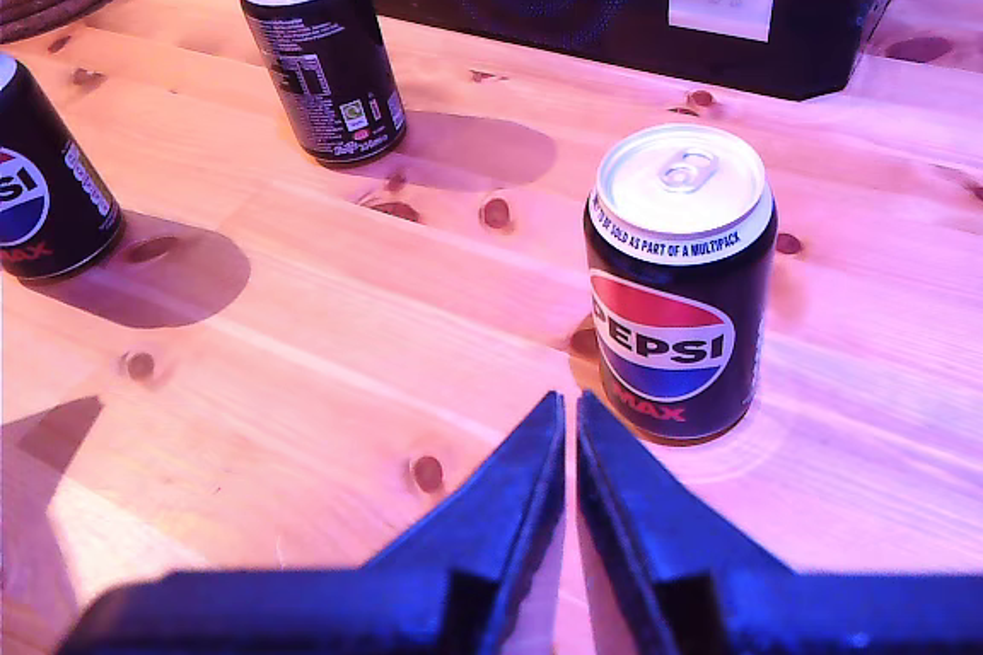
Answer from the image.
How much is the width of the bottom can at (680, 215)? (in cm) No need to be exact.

~6 cm

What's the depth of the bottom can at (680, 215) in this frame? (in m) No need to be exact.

~0.24 m

